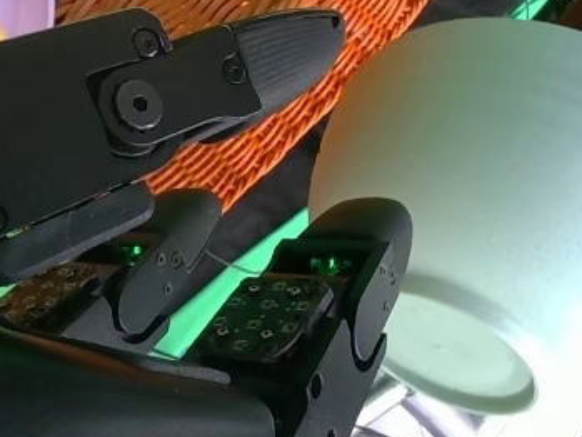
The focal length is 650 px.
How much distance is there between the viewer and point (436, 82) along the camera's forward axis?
0.956 feet

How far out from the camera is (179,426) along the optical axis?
65mm

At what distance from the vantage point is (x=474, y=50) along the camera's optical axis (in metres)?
0.282

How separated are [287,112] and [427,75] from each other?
0.127m

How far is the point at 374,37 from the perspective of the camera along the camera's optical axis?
42.0cm

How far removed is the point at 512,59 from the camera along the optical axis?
27.2cm

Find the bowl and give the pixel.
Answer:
[517, 202]

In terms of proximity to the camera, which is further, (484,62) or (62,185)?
(484,62)

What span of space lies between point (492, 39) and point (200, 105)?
222 mm

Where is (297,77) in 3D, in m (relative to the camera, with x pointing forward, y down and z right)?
(0.106, -0.023, 0.001)

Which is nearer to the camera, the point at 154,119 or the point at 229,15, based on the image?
the point at 154,119

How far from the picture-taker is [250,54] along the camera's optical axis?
0.323 feet

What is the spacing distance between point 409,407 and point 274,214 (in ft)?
2.415

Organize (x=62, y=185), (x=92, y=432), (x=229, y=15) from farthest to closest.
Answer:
(x=229, y=15), (x=62, y=185), (x=92, y=432)

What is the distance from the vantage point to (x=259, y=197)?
0.832 meters

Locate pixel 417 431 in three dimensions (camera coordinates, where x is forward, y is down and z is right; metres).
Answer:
(1.388, 0.458, 0.272)

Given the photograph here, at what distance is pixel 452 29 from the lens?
11.66 inches

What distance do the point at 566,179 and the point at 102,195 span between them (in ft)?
0.703
